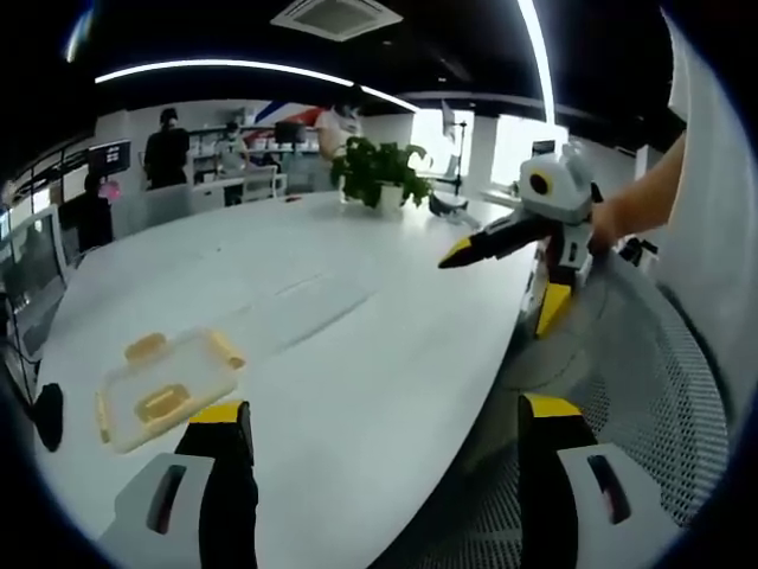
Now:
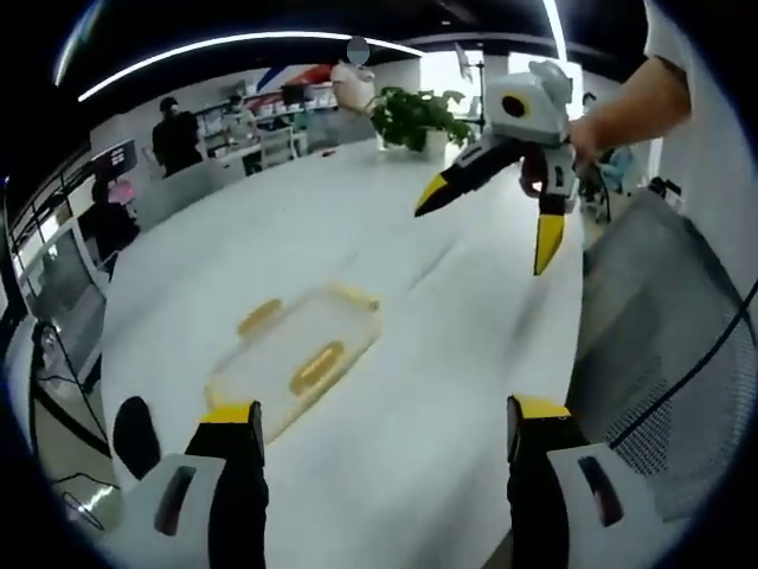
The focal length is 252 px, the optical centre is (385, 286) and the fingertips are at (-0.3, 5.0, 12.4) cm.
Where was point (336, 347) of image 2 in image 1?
[180, 392]
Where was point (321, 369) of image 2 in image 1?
[164, 405]
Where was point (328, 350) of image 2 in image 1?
[170, 392]
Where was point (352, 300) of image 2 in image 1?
[220, 351]
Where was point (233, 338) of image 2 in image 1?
[124, 359]
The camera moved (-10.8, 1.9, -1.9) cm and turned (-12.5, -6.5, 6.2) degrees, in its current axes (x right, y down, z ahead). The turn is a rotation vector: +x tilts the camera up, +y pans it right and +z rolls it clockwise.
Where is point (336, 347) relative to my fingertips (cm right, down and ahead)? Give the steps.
In image 1: (180, 392)
Lens distortion: too large to triangulate
Depth by eye ≈ 20.2 cm
Right of the camera ≈ -4.0 cm
Down from the camera ≈ 5.1 cm
From the fingertips = (right, down, depth) - fingertips = (-4.0, 5.1, 20.2) - (-0.3, 5.0, 12.4) = (-3.7, 0.1, 7.8) cm
Is that point where the fingertips would close? no
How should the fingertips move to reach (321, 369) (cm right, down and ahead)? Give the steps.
In image 1: (164, 405)
Lens distortion: too large to triangulate
Depth by eye ≈ 19.1 cm
Right of the camera ≈ -5.2 cm
Down from the camera ≈ 6.7 cm
From the fingertips = (right, down, depth) - fingertips = (-5.2, 6.7, 19.1) - (-0.3, 5.0, 12.4) = (-4.9, 1.7, 6.7) cm
Is that point where the fingertips would close? no
